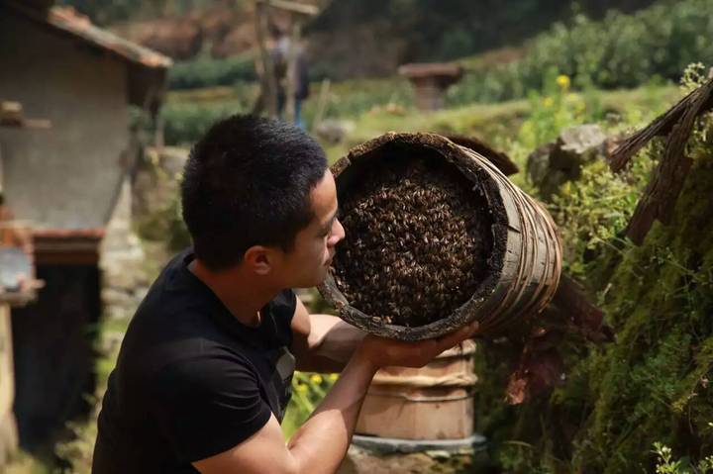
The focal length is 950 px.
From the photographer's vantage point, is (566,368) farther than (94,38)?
No

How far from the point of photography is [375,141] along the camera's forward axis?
2.45m

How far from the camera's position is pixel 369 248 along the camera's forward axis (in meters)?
2.50

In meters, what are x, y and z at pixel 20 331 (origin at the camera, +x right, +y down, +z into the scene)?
(-5.01, 1.40, 14.10)

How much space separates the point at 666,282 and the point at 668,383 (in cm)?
43

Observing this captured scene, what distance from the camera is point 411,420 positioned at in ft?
11.5

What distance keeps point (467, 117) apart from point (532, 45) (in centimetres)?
1336

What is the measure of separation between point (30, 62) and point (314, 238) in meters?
11.5

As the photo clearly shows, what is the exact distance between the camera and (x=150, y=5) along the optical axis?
3694cm

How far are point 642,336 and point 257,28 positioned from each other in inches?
318

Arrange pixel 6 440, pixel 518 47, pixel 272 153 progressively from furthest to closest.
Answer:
pixel 518 47 > pixel 6 440 > pixel 272 153

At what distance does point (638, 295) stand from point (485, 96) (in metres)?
11.4

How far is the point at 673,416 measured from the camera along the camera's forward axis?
2.71 m

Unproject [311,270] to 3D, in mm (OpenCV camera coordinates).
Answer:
(-104, 78, 2184)

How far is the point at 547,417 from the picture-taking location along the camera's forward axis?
3.59m

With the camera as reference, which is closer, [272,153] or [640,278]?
[272,153]

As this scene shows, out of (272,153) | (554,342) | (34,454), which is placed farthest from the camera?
(34,454)

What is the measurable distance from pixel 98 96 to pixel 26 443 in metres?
5.40

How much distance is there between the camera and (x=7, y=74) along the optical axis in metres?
12.5

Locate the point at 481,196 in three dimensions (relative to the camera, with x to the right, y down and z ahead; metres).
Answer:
(0.31, -0.10, 2.37)

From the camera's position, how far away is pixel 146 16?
36.7 meters

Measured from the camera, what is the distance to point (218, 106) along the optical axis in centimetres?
2530

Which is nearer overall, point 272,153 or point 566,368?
point 272,153
